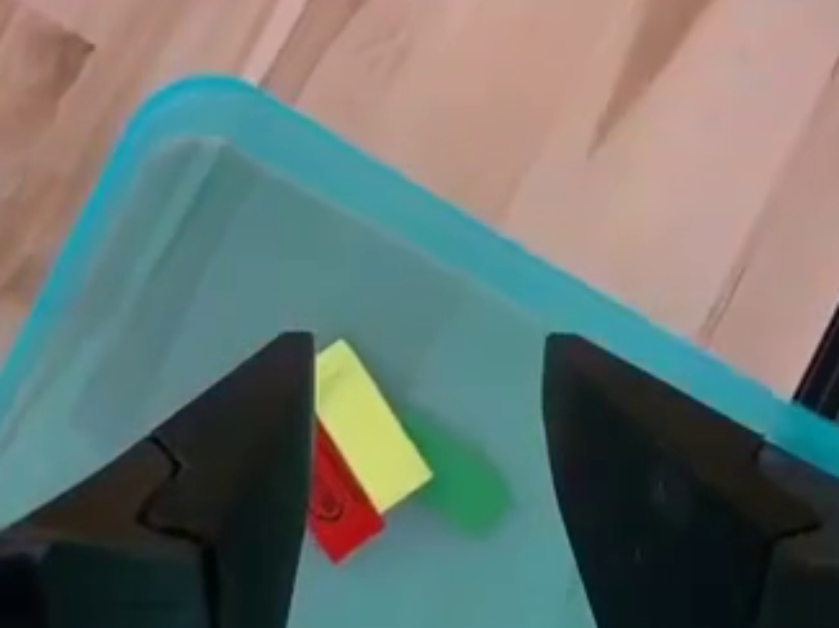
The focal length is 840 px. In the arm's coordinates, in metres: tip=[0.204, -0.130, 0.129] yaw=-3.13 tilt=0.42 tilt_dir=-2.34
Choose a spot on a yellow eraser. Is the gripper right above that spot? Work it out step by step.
Yellow eraser: at (351, 407)
Going straight down, the gripper lands at: (256, 269)
Offset right in the image: about 0.027 m
Offset up in the image: about -0.041 m
Image right, in the arm's axes = (cos(yaw), sin(yaw)) = (cos(-3.13), sin(-3.13)) = (-1.000, -0.012)
Image up, in the arm's axes = (-sin(yaw), cos(yaw)) = (0.012, -1.000)
Move = offset right * image right + offset up * image up = 0.027 * (-1.000, -0.012) + (-0.041) * (0.012, -1.000) = (-0.027, 0.041) m
Goal = tip + move = (0.204, -0.130) + (-0.027, 0.041) = (0.177, -0.089) m
Length of the move = sqrt((-0.027)^2 + 0.041^2) = 0.049 m
Lined up (within 0.02 m)? 0.049 >= 0.02, so no
